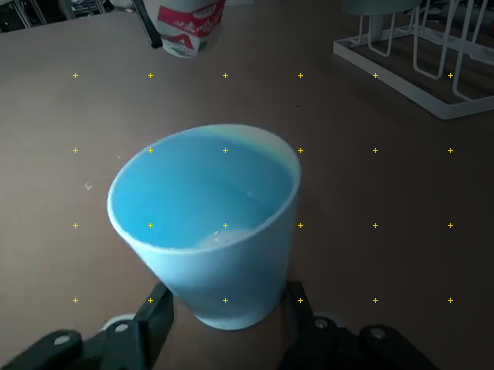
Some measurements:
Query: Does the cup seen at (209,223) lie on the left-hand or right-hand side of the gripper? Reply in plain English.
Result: Should be left.
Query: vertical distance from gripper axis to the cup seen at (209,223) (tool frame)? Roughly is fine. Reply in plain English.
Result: A correction of 3 centimeters up.
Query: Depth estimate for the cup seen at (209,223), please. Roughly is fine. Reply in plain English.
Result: I'd estimate 18 centimeters.
